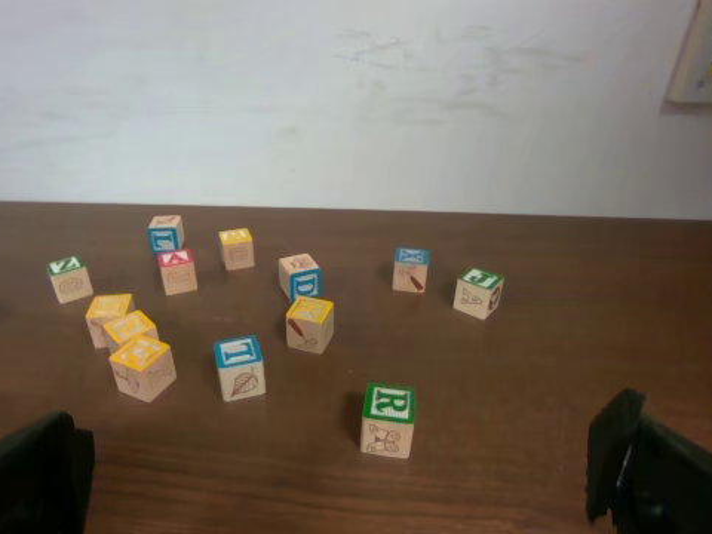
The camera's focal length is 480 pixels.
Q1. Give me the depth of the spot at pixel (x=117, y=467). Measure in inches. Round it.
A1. 11 inches

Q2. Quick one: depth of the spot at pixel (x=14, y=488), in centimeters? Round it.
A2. 7 centimeters

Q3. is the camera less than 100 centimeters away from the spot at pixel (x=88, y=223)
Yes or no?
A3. Yes

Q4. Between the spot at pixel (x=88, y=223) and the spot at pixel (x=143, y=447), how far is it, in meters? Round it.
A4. 0.39 meters

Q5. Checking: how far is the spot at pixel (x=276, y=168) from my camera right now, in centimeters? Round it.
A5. 62 centimeters

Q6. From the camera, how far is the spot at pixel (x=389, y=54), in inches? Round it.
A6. 22 inches

